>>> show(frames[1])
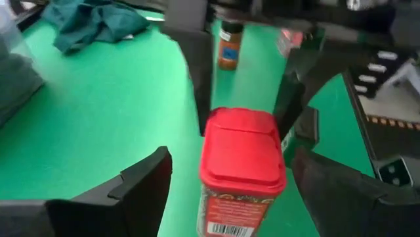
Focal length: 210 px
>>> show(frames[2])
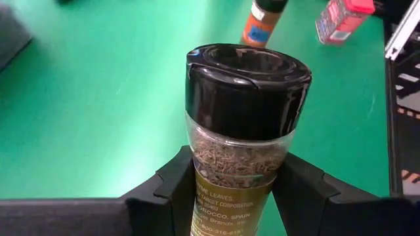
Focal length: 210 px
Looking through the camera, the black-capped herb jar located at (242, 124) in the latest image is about 6.5 cm away.
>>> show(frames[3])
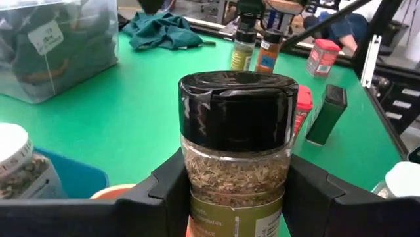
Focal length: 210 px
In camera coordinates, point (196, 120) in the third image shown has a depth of 6.9 cm.
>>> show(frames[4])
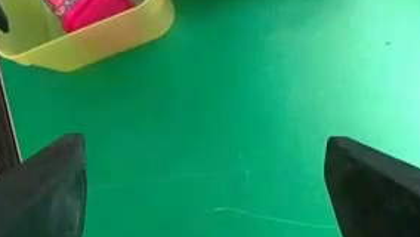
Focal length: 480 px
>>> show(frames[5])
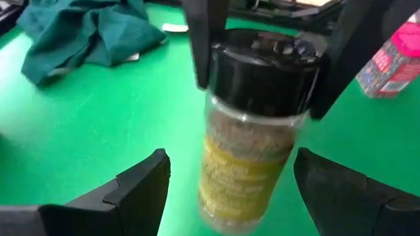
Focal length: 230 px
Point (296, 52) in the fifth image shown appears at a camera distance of 8.1 cm.
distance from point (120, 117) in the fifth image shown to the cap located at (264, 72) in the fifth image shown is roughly 25.7 cm
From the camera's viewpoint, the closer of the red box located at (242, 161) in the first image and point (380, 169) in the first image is the red box located at (242, 161) in the first image.
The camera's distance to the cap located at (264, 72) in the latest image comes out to 7.1 cm.
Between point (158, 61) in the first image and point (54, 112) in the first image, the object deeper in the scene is point (158, 61) in the first image.
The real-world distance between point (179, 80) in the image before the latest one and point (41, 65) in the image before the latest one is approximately 10.6 cm.
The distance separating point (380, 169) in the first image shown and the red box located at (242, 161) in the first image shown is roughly 31.3 cm.
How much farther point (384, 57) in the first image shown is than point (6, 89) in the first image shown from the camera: 26.9 cm.
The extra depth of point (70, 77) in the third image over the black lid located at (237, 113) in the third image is 32.0 cm.
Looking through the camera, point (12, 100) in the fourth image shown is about 39.0 cm away.
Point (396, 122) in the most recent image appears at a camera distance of 30.7 cm.
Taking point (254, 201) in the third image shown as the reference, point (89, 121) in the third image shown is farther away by 25.4 cm.
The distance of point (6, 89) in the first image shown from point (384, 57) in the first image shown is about 85.1 cm.
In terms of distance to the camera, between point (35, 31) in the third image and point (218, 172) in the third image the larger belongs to point (35, 31) in the third image.
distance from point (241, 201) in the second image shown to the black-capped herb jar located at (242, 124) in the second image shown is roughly 3.5 cm
